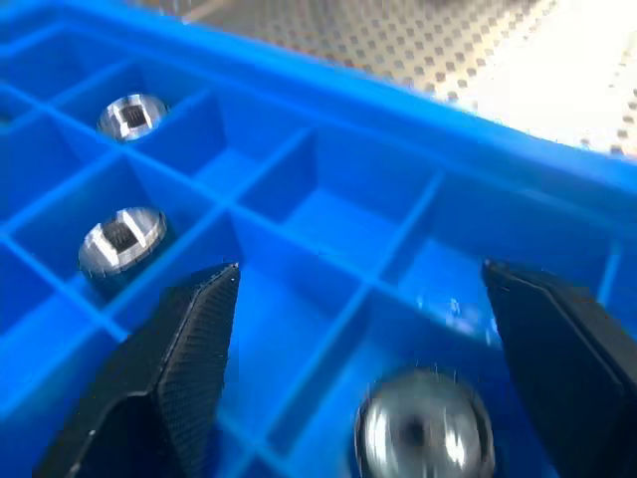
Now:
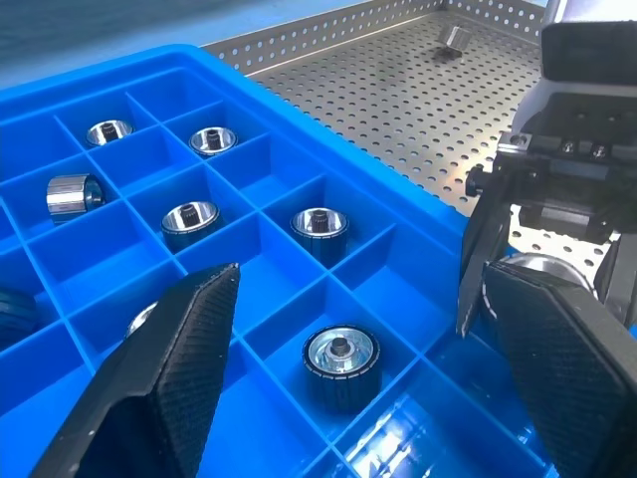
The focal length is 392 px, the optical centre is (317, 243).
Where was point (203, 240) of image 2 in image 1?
[149, 269]
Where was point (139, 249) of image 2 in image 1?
[57, 302]
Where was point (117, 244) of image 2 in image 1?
[18, 304]
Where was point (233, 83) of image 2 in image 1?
[141, 24]
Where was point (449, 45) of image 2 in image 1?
out of view
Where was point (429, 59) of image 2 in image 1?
out of view
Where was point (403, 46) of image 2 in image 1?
out of view
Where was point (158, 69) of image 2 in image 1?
[26, 29]
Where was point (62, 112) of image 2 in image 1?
out of view
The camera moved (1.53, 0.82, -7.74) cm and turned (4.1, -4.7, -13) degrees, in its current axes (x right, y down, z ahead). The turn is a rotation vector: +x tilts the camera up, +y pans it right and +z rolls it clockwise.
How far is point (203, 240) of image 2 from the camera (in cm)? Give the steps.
In image 1: (149, 269)
Lens distortion: small
Without the rotation = (149, 269) rotated by (-4.1, 4.7, 13) degrees = (180, 262)
Parallax in x = 180 - 203 = -23 px
Pixels from centre = 180 - 317 = -137 px
Depth = (focal length * move right - pixels from centre * move ahead) / parallax = (392 * 1.53 - (-137) * (-7.74)) / (-23) = (599.76 - 1060.38) / (-23) = -460.62 / (-23) = 20.0 cm
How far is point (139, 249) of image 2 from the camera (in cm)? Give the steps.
In image 1: (57, 302)
Lens distortion: small
Without the rotation = (57, 302) rotated by (-4.1, 4.7, 13) degrees = (90, 273)
Parallax in x = 90 - 139 = -49 px
Pixels from centre = 90 - 317 = -227 px
Depth = (focal length * move right - pixels from centre * move ahead) / parallax = (392 * 1.53 - (-227) * (-7.74)) / (-49) = (599.76 - 1756.98) / (-49) = -1157.22 / (-49) = 23.6 cm
